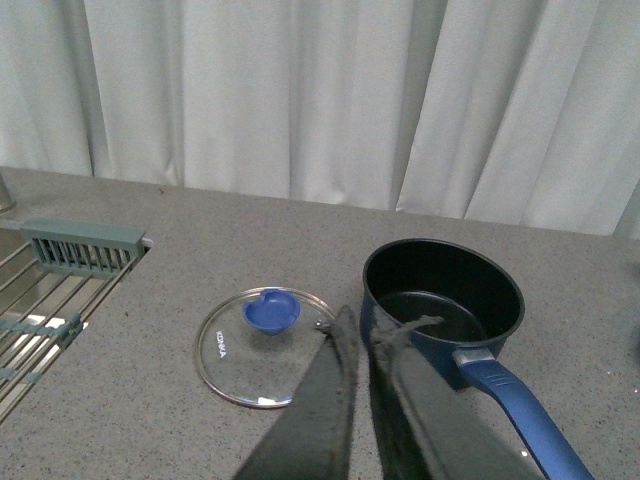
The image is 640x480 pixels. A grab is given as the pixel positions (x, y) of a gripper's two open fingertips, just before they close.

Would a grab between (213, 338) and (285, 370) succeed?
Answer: No

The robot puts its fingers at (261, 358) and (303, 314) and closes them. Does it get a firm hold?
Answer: Yes

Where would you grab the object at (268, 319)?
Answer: [[234, 330], [308, 327]]

